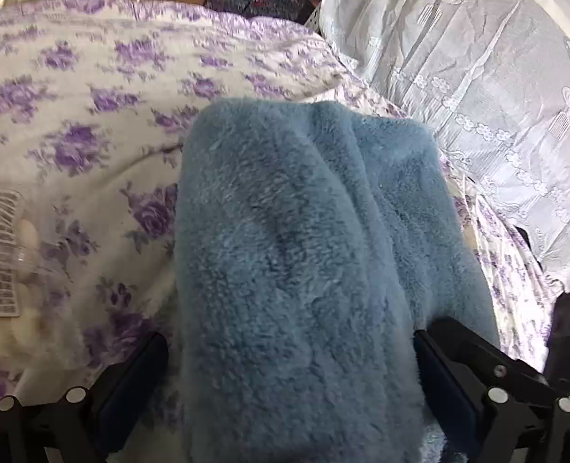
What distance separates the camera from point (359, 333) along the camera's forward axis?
0.075m

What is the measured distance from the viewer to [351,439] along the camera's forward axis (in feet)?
0.192

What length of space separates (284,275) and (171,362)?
6.5cm

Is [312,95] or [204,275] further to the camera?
[312,95]

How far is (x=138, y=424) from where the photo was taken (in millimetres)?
79

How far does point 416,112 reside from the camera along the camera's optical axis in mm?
678

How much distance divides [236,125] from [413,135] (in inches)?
3.83

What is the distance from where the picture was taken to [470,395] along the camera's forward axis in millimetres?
59

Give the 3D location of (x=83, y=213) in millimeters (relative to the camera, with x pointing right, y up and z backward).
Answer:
(-100, 11, -118)

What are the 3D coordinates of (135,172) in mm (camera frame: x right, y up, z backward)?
(-88, 36, -152)

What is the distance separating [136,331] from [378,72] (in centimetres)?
83.0

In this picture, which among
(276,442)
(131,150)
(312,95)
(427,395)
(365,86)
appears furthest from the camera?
(365,86)

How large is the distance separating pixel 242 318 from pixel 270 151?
0.048m

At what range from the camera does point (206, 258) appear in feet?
0.239

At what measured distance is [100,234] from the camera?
0.117 meters

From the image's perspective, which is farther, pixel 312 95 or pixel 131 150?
pixel 312 95

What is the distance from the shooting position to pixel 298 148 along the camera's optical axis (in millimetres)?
86

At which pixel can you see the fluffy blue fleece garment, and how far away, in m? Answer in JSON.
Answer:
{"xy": [303, 303], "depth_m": 0.073}
